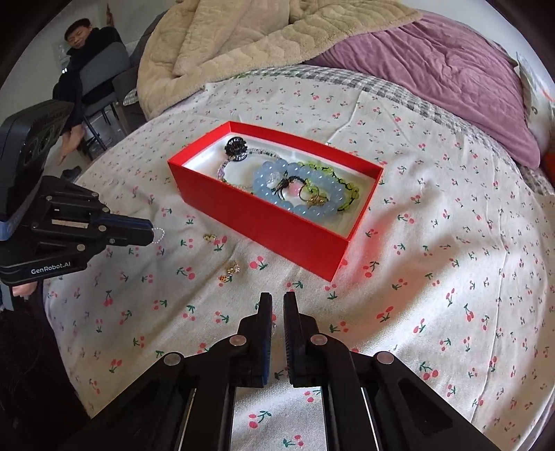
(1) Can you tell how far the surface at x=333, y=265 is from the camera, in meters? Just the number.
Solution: 0.144
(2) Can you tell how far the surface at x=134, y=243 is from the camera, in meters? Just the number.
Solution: 0.148
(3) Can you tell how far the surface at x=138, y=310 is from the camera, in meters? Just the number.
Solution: 0.149
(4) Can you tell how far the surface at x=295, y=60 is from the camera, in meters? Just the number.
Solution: 0.428
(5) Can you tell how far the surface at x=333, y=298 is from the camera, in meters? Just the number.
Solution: 0.154
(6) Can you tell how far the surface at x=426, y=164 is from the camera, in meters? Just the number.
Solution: 0.222
